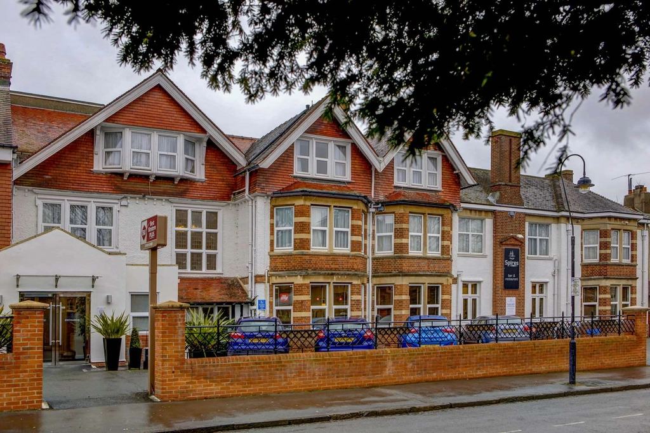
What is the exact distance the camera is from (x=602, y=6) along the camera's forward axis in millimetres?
5973

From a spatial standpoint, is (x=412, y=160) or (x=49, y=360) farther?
(x=49, y=360)

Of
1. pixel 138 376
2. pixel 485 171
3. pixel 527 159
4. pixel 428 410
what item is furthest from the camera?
pixel 485 171

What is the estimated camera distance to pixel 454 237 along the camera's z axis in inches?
1169

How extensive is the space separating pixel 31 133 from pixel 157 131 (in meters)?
4.99

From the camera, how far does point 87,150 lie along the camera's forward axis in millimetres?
23594

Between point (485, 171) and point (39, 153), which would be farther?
point (485, 171)

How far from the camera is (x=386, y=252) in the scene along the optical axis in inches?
1111

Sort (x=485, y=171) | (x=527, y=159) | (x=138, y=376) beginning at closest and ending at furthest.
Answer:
(x=527, y=159), (x=138, y=376), (x=485, y=171)

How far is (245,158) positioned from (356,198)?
4.41m

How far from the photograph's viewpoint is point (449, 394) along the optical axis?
1673 centimetres

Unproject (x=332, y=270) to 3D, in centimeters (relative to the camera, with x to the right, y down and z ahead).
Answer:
(29, 196, 2552)

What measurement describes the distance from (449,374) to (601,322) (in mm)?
7310

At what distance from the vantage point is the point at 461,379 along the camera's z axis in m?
19.1

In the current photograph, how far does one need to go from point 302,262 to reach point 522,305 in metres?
12.8

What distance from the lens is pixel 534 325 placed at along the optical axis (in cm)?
2208

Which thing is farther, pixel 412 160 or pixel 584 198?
pixel 584 198

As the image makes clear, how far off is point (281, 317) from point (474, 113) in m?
19.7

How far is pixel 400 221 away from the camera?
27.8 meters

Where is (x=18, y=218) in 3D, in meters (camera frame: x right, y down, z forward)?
(-9.79, 0.07, 22.27)

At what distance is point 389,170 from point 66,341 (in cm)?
1402

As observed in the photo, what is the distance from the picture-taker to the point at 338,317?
24469mm

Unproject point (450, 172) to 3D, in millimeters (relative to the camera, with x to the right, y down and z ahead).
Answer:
(5371, -1890, 29844)
